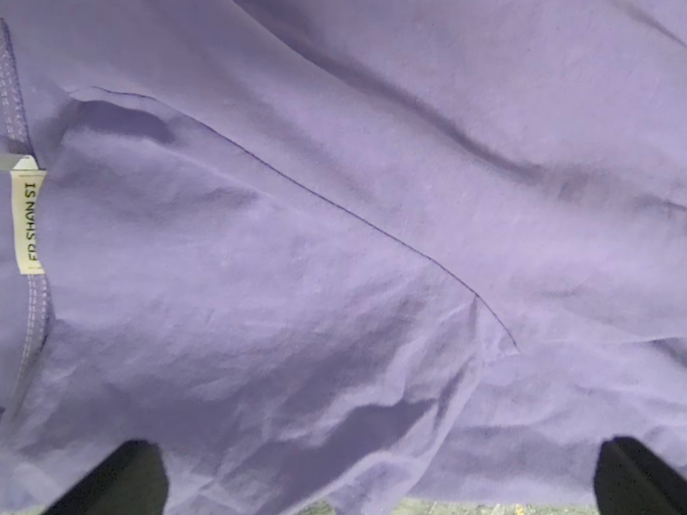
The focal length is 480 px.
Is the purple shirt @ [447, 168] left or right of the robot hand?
Right.
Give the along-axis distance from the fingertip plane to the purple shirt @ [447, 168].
12.0 centimeters.
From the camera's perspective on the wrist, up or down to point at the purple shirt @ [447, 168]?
Up.
